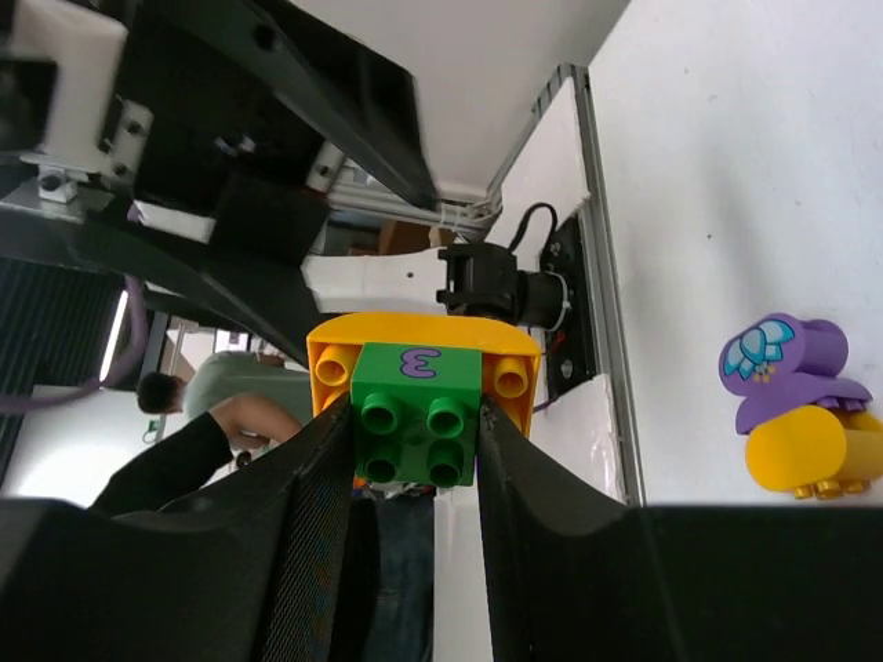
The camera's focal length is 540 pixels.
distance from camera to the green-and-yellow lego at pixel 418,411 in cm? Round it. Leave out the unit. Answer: 13
